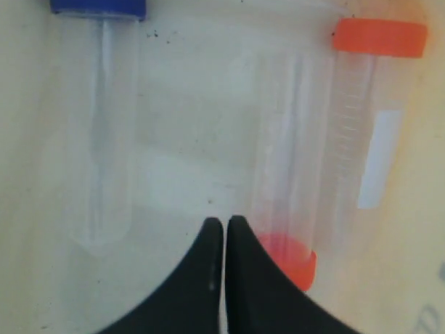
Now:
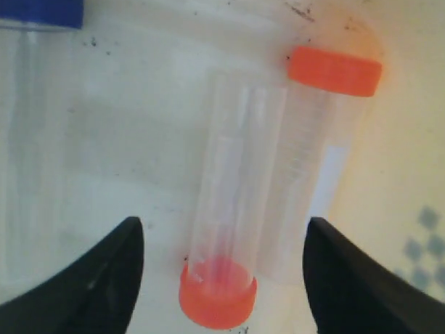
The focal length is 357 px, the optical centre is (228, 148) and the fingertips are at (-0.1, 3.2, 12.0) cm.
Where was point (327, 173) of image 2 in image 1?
[380, 138]
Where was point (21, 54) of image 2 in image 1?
[98, 40]
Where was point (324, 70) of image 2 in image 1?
[369, 36]
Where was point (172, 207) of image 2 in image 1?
[230, 183]
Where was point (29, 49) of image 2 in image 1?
[104, 36]
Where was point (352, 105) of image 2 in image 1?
[401, 67]
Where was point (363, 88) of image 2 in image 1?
[410, 49]
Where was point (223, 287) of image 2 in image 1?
[283, 260]
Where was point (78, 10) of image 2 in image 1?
[143, 1]
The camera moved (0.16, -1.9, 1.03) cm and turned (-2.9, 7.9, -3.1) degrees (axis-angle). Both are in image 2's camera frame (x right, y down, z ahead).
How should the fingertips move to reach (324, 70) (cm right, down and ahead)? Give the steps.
Same point in image 1: (369, 36)
Lens distortion: small
Without the rotation = (369, 36) rotated by (2.9, -7.9, 3.1) degrees = (323, 28)
Disparity in y = 28 - 70 = -42 px
Pixels from centre = 28 - 148 = -120 px
Depth = (focal length × move down - pixels from centre × move ahead) / disparity = (357 × (-1.9) - (-120) × 1.03) / (-42) = (-678.3 - (-123.6)) / (-42) = -554.7 / (-42) = 13.2 cm
Right of the camera = (x - centre x) × depth / focal length = (324 - 228) × 13.2 / 357 = 3.5 cm
Down from the camera = (y - centre y) × depth / focal length = (70 - 148) × 13.2 / 357 = -2.9 cm
Offset = (right, down, depth) - fingertips = (3.5, -2.9, 13.2) - (-0.1, 3.2, 12.0) = (3.6, -6.1, 1.2) cm
Between the fingers? no
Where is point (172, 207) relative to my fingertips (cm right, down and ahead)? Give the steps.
Same point in image 1: (230, 183)
Lens distortion: small
Without the rotation = (230, 183) rotated by (2.9, -7.9, 3.1) degrees = (179, 164)
Disparity in y = 164 - 207 = -43 px
Pixels from centre = 164 - 148 = 16 px
Depth = (focal length × move down - pixels from centre × move ahead) / disparity = (357 × (-1.9) - 16 × 1.03) / (-43) = (-678.3 - 16.48) / (-43) = -694.78 / (-43) = 16.2 cm
Right of the camera = (x - centre x) × depth / focal length = (172 - 228) × 16.2 / 357 = -2.5 cm
Down from the camera = (y - centre y) × depth / focal length = (207 - 148) × 16.2 / 357 = 2.7 cm
Offset = (right, down, depth) - fingertips = (-2.5, 2.7, 16.2) - (-0.1, 3.2, 12.0) = (-2.4, -0.5, 4.2) cm
Between the fingers? no
